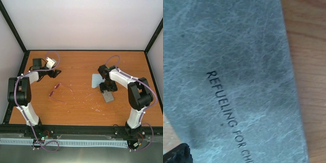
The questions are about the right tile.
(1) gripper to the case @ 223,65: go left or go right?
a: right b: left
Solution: b
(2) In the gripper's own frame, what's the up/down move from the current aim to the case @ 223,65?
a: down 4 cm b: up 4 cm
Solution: b
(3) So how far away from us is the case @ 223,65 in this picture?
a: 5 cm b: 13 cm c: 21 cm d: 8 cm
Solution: d
